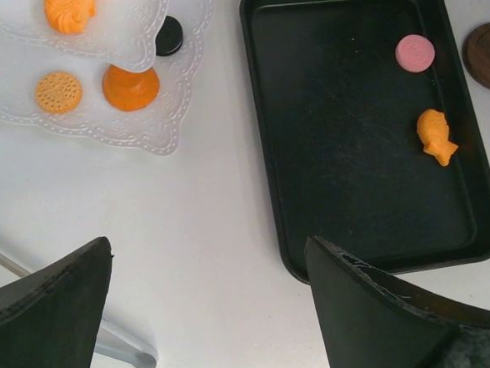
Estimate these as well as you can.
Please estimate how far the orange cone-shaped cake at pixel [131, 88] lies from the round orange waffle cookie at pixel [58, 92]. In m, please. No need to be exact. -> 0.08 m.
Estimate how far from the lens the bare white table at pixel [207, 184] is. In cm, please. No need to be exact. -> 39 cm.
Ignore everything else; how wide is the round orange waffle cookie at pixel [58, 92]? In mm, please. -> 48 mm.
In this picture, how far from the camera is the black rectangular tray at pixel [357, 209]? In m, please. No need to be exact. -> 0.39 m.
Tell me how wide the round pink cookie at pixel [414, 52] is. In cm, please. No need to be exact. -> 5 cm.
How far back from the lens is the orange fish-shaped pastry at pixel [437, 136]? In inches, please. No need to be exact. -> 15 in.
